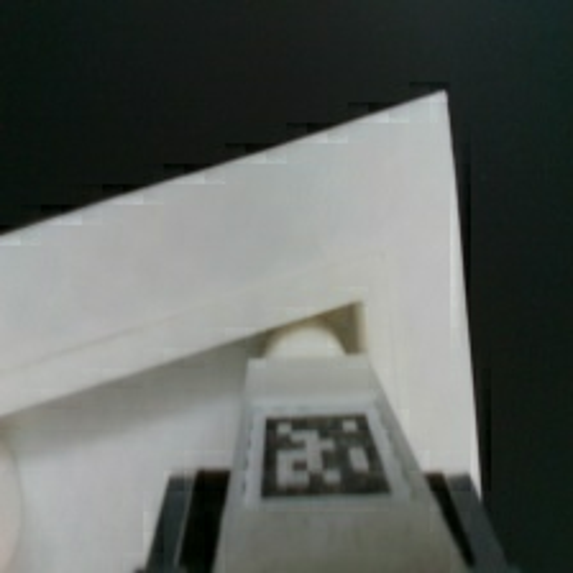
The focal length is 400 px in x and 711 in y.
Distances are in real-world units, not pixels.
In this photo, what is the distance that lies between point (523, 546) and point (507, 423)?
0.026 meters

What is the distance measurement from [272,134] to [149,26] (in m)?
0.044

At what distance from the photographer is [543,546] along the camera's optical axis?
14.4cm

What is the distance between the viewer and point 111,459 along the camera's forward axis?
0.138 m

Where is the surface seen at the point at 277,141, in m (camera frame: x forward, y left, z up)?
(0.134, 0.004, 0.026)

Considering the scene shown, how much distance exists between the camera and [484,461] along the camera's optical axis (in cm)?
14.1

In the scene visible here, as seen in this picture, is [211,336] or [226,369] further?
[226,369]

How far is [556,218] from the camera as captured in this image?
136 millimetres

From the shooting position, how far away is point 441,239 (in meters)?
0.108

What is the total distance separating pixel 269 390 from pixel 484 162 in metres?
0.092

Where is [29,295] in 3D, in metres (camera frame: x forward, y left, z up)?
(0.109, 0.070, -0.002)

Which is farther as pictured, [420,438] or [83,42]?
[83,42]

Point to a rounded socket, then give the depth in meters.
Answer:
(310, 336), 0.112 meters

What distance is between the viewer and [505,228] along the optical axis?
136mm

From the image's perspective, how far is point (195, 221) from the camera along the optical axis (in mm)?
108

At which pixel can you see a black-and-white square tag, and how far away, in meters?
(318, 441), 0.070 meters

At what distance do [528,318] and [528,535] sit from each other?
0.044 metres

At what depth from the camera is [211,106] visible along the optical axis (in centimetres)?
13.4
